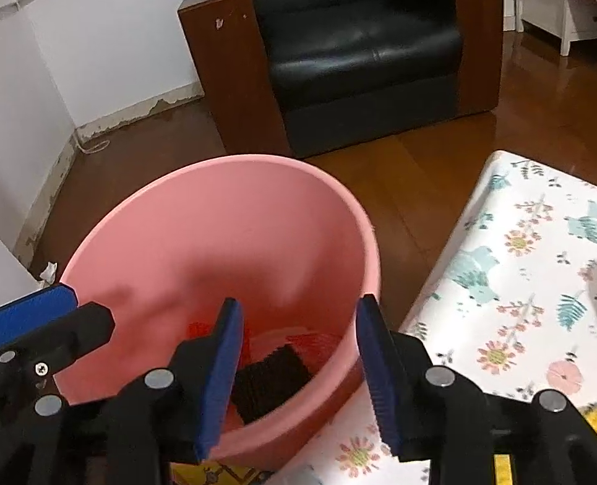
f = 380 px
**Question:** Q: distance between the spot at (143, 130) and the spot at (21, 33)?
A) 29.8 inches
B) 20.6 inches
**Answer:** A

**Question:** Which is farther from the spot the photo was taken from, the spot at (341, 48) or the spot at (227, 480)?
A) the spot at (341, 48)
B) the spot at (227, 480)
**Answer:** A

**Question:** Any idea how far the spot at (528, 26) is from the spot at (227, 480)?
A) 89.5 inches
B) 20.5 inches
C) 42.8 inches
D) 187.3 inches
**Answer:** A

**Question:** Is the spot at (21, 33) farther from the camera than the spot at (528, 26), or is it the other way around?
A) the spot at (528, 26)
B) the spot at (21, 33)
**Answer:** A

**Question:** What is the distance between the camera and the spot at (529, 397)?
A) 1.6 inches
B) 3.2 inches
C) 6.5 inches
**Answer:** C

**Question:** How far does the camera sit from the spot at (143, 130)?
A) 42.0 inches
B) 60.7 inches
C) 87.9 inches
**Answer:** B

